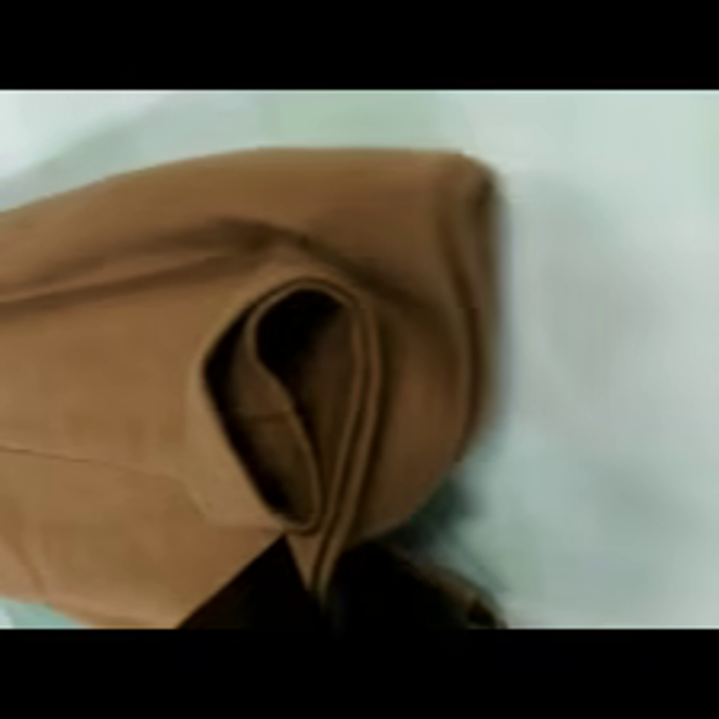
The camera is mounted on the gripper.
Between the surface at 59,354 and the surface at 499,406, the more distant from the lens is the surface at 59,354.
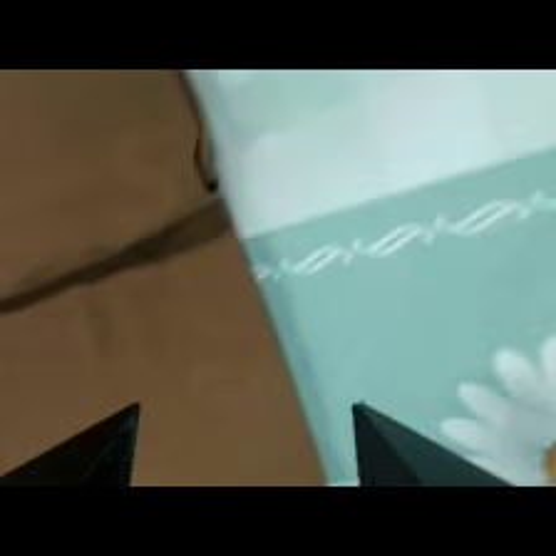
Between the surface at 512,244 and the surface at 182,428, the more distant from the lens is the surface at 182,428.
